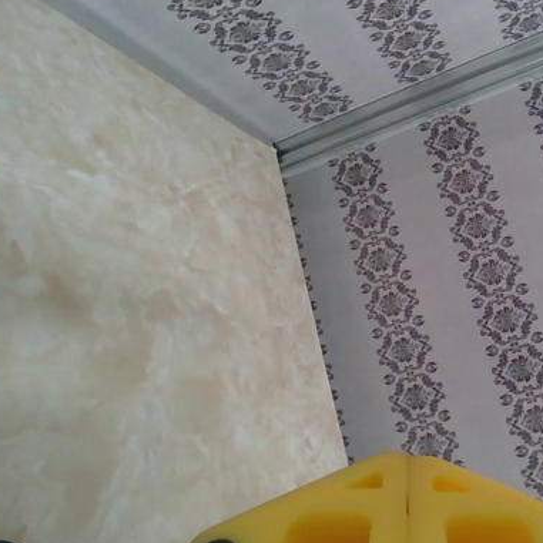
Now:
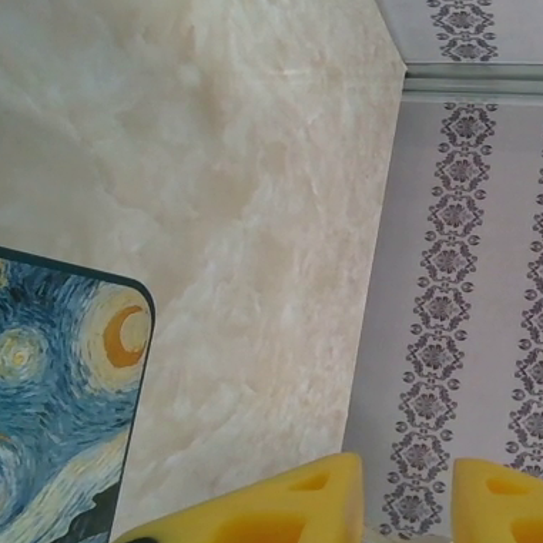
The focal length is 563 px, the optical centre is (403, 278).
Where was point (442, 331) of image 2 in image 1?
[413, 371]
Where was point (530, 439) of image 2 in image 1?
[535, 436]
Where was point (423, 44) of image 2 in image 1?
[282, 121]
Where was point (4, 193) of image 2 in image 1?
out of view
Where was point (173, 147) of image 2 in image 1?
[40, 357]
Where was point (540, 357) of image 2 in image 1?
[511, 356]
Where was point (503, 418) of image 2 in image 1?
[502, 427]
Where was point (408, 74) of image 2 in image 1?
[281, 152]
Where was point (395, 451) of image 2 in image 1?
hidden
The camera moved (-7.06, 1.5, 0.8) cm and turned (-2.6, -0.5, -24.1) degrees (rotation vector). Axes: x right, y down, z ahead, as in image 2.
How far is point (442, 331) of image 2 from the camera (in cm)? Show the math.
In image 1: (413, 371)
Lens distortion: small
With the camera's turn undone = (413, 371) rotated by (2.6, 0.5, 24.1) degrees = (384, 343)
Disparity in x = 384 - 442 = -58 px
Pixels from centre = 384 - 403 = -19 px
Depth = (focal length * move right - pixels from centre * move ahead) / disparity = (563 * (-7.06) - (-19) * 0.8) / (-58) = (-3974.78 - (-15.2)) / (-58) = -3959.58 / (-58) = 68.3 cm
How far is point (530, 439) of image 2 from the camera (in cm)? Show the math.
In image 1: (535, 436)
Lens distortion: small
With the camera's turn undone = (535, 436) rotated by (2.6, 0.5, 24.1) degrees = (468, 450)
Disparity in x = 468 - 530 = -62 px
Pixels from centre = 468 - 403 = 65 px
Depth = (focal length * move right - pixels from centre * move ahead) / disparity = (563 * (-7.06) - 65 * 0.8) / (-62) = (-3974.78 - 52) / (-62) = -4026.78 / (-62) = 64.9 cm
